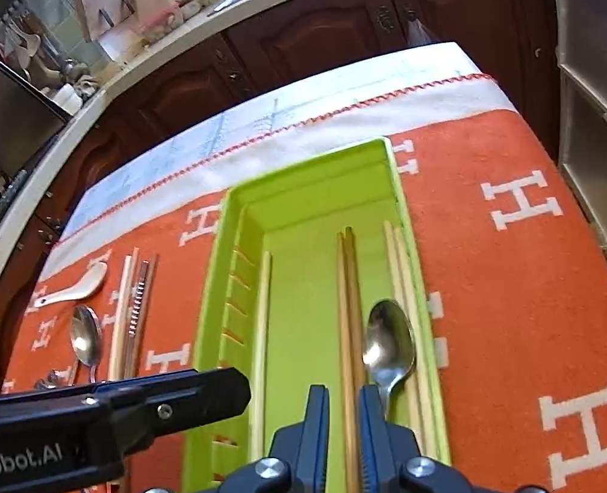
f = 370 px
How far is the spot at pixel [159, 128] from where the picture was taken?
0.916 m, roughly.

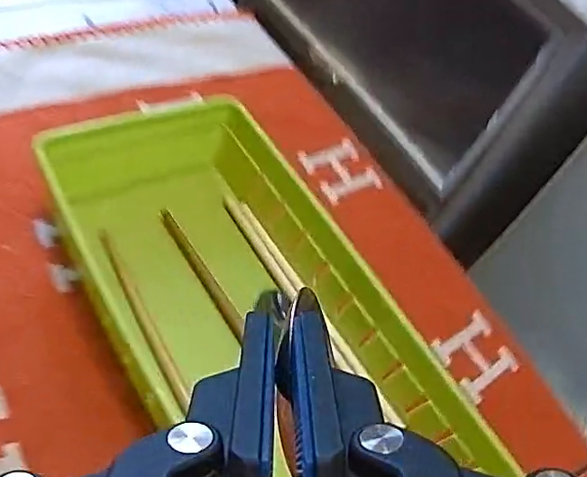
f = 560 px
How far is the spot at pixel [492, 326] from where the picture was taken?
0.328 m, roughly.

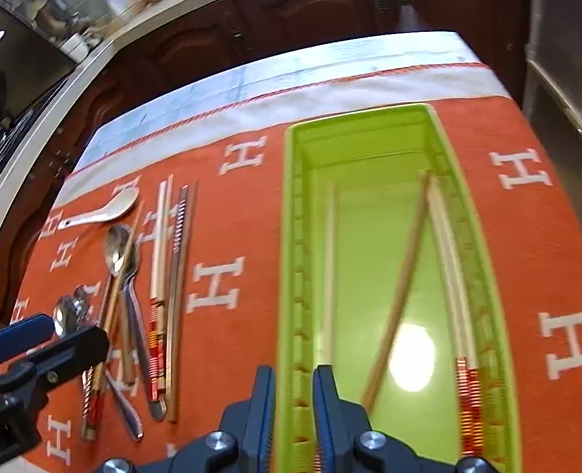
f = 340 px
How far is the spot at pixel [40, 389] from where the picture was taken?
0.099 m, roughly.

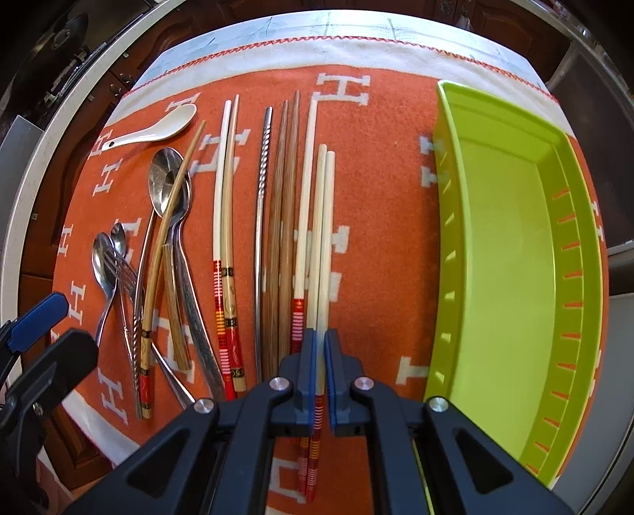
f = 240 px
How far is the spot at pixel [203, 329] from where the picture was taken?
0.142 m, roughly.

